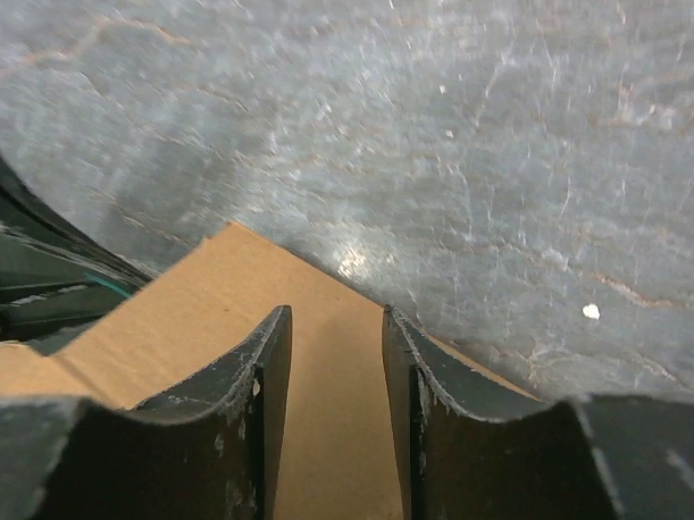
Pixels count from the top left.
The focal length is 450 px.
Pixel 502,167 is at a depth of 22.6cm.
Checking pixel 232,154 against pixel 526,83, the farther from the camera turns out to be pixel 232,154.
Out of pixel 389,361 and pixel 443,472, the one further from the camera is pixel 389,361.
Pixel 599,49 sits 22.3cm from the camera.
